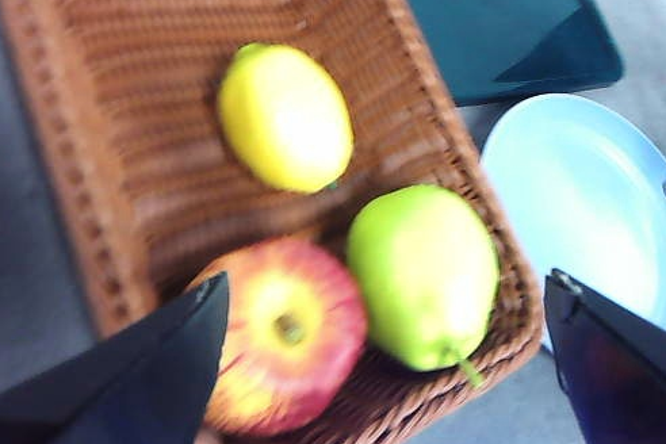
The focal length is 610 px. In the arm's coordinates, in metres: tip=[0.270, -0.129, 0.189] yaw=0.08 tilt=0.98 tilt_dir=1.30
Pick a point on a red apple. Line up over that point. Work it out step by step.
Red apple: pixel (283, 330)
Spot straight below the gripper: (205, 415)
Offset right in the image ≈ 0.011 m
Offset up in the image ≈ 0.020 m
Image right, in the arm's axes = (cos(yaw), sin(yaw)) = (cos(0.08), sin(0.08)) = (0.997, 0.080)
Image up, in the arm's axes = (-sin(yaw), cos(yaw)) = (-0.080, 0.997)
Move = offset right × image right + offset up × image up = 0.011 × (0.997, 0.080) + 0.020 × (-0.080, 0.997) = (0.009, 0.021) m
Target = tip + move = (0.270, -0.129) + (0.009, 0.021) = (0.279, -0.108) m
Distance to move = √(0.009² + 0.021²) = 0.023 m
Lined up to begin with (within 0.02 m)? 0.023 ≥ 0.02, so no
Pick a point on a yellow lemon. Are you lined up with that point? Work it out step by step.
Yellow lemon: pixel (283, 117)
Spot straight below the gripper: (205, 415)
Offset right in the image ≈ 0.004 m
Offset up in the image ≈ 0.120 m
Image right, in the arm's axes = (cos(yaw), sin(yaw)) = (cos(0.08), sin(0.08)) = (0.997, 0.080)
Image up, in the arm's axes = (-sin(yaw), cos(yaw)) = (-0.080, 0.997)
Move = offset right × image right + offset up × image up = 0.004 × (0.997, 0.080) + 0.120 × (-0.080, 0.997) = (-0.006, 0.120) m
Target = tip + move = (0.270, -0.129) + (-0.006, 0.120) = (0.264, -0.009) m
Distance to move = √((-0.006)² + 0.120²) = 0.120 m
Lined up (within 0.02 m)? 0.120 ≥ 0.02, so no
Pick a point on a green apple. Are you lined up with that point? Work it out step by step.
Green apple: pixel (424, 274)
Spot straight below the gripper: (205, 415)
Offset right in the image ≈ 0.069 m
Offset up in the image ≈ 0.051 m
Image right, in the arm's axes = (cos(yaw), sin(yaw)) = (cos(0.08), sin(0.08)) = (0.997, 0.080)
Image up, in the arm's axes = (-sin(yaw), cos(yaw)) = (-0.080, 0.997)
Move = offset right × image right + offset up × image up = 0.069 × (0.997, 0.080) + 0.051 × (-0.080, 0.997) = (0.065, 0.056) m
Target = tip + move = (0.270, -0.129) + (0.065, 0.056) = (0.335, -0.073) m
Distance to move = √(0.065² + 0.056²) = 0.086 m
Lined up (within 0.02 m)? 0.086 ≥ 0.02, so no
